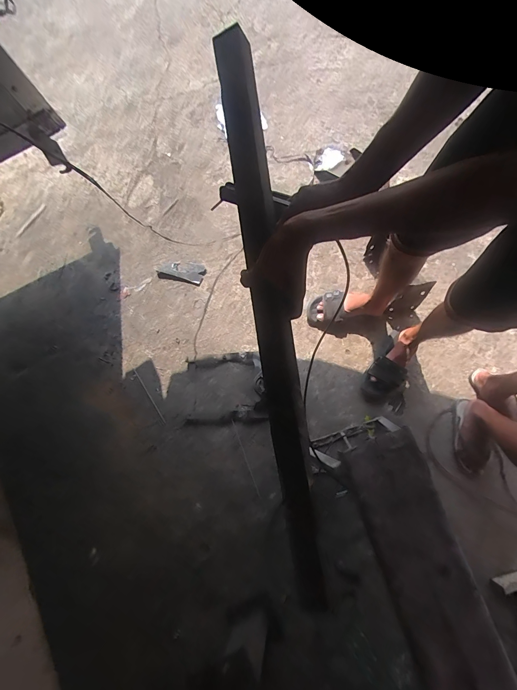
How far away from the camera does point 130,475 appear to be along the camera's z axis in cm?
113.9

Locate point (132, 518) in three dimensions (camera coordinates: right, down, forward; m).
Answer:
(-0.433, 0.594, 1.115)

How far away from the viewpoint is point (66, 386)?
3.993ft

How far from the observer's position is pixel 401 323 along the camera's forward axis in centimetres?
119.0

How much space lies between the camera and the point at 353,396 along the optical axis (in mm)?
1141

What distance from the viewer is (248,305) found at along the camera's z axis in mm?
1220

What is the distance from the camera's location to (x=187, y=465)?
45.24 inches

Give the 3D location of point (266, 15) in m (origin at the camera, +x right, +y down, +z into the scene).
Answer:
(0.033, -1.330, 1.310)

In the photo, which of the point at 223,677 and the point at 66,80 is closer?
the point at 223,677

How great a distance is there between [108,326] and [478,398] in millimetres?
1394

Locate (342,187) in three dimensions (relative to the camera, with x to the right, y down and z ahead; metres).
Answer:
(0.117, -0.218, 0.448)

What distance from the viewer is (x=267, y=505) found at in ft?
3.596

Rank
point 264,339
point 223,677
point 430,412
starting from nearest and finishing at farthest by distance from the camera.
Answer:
point 264,339 → point 223,677 → point 430,412

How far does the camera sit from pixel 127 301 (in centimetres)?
128.0

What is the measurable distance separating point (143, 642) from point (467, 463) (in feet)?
3.891

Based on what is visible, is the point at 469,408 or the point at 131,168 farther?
the point at 131,168

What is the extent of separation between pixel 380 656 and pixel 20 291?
1.836 m

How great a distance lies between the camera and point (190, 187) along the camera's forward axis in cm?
130.3

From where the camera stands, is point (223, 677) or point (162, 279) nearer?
point (223, 677)

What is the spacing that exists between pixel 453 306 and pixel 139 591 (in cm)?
125.9

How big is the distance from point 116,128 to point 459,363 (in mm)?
1641

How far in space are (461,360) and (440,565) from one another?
30.15 inches

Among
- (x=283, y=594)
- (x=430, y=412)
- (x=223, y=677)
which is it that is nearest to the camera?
(x=223, y=677)
